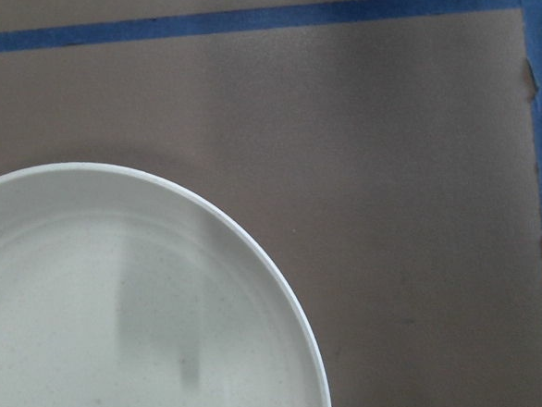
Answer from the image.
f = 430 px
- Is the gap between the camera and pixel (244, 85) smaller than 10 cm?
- no
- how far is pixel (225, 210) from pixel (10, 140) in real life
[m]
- Close to 0.11 m.
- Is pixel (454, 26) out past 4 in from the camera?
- yes
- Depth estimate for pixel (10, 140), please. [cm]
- Close to 20 cm.
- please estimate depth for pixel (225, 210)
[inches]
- Maybe 8 in.
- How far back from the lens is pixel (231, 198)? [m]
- Roughly 0.19 m from the viewpoint.
